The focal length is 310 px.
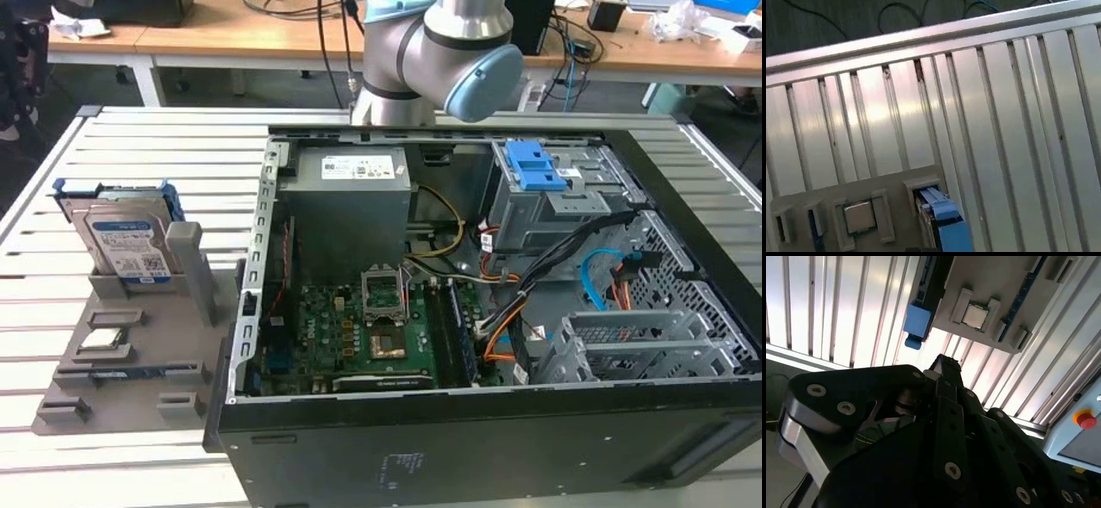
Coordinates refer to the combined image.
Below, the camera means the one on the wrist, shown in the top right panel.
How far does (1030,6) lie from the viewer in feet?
4.42

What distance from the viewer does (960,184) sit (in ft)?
1.26

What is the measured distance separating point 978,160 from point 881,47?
7.26 inches

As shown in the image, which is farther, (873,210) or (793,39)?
(793,39)

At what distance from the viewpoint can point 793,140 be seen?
0.36m

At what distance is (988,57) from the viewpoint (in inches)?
15.81

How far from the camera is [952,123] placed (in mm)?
388

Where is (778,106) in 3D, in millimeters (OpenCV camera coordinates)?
(-187, -24, 359)

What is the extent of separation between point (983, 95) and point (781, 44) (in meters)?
1.07

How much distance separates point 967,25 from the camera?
399 mm

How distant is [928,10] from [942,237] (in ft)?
3.91

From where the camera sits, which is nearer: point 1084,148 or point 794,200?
point 794,200

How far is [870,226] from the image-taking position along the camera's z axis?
347mm

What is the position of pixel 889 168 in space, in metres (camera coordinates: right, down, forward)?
(-0.053, 0.052, 0.371)

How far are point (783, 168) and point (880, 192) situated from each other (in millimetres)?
122

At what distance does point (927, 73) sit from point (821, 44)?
0.96 metres

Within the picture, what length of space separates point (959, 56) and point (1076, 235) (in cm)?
26.7

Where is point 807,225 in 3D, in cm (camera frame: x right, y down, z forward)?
(-13.7, 10.8, 32.0)

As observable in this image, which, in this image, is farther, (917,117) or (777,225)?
(917,117)

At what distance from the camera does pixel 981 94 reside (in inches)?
15.62

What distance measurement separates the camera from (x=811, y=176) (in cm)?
35.7

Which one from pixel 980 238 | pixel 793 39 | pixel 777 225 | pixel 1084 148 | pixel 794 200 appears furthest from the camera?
pixel 793 39

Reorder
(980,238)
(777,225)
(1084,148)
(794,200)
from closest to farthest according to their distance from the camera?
(777,225) → (794,200) → (980,238) → (1084,148)
